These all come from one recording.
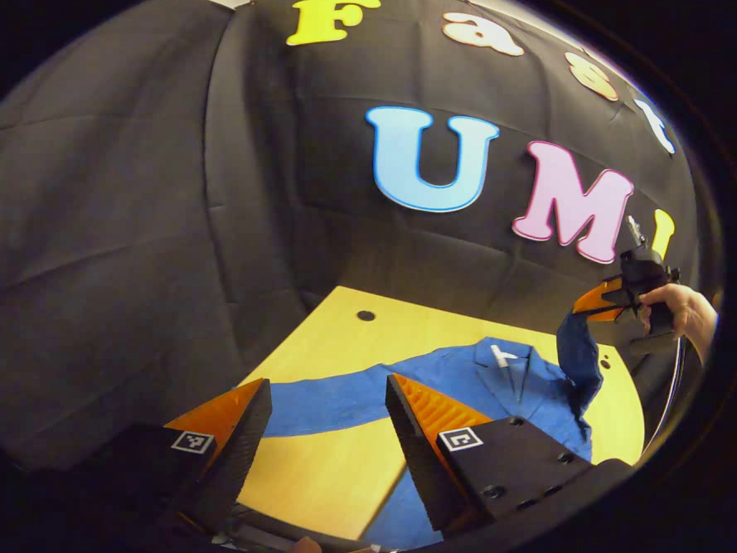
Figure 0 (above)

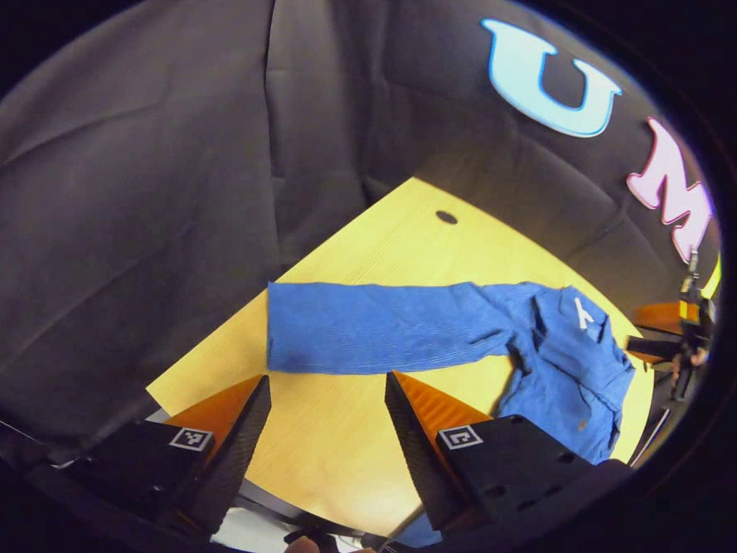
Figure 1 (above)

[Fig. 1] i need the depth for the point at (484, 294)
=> The camera is 0.438 m from the point at (484, 294).
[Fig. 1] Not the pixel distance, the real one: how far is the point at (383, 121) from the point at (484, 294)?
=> Straight line: 0.506 m.
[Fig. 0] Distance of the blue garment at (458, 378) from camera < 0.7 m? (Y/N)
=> Y
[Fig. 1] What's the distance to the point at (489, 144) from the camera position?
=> It's 0.490 m away.
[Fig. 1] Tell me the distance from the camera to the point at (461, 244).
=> The point at (461, 244) sits about 0.534 m away.
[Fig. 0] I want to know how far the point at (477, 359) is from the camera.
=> Somewhere near 0.575 m.
